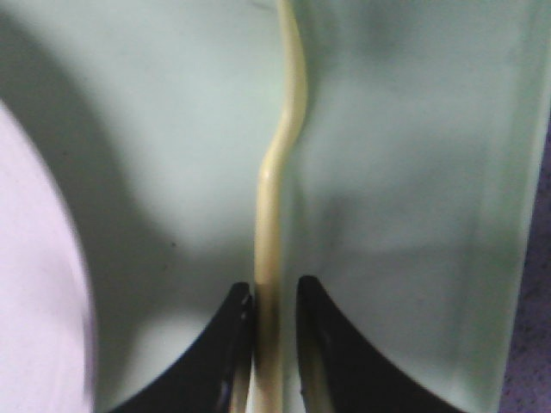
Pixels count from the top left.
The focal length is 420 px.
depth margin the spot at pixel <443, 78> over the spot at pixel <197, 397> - 6.4 centimetres
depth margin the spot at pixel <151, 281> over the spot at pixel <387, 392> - 6.9 centimetres
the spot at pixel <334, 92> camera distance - 12.9 centimetres
